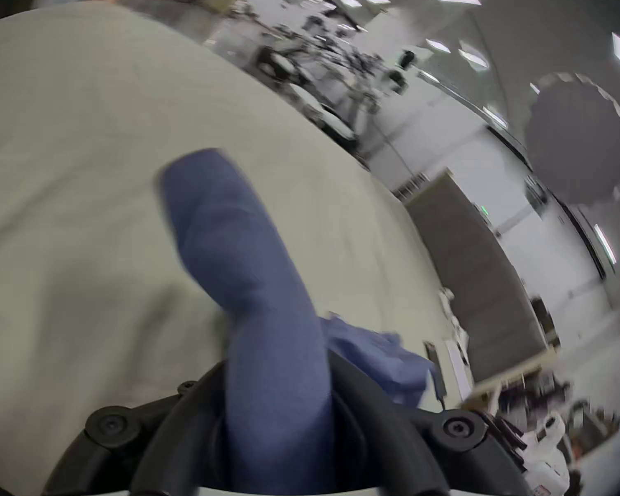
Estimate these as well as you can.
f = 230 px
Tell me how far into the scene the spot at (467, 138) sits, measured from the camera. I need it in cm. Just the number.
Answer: 223.8
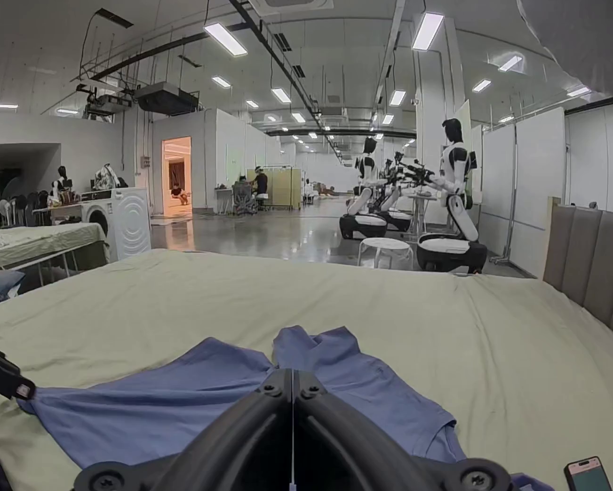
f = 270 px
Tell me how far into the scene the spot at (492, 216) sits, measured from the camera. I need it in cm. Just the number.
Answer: 330.8
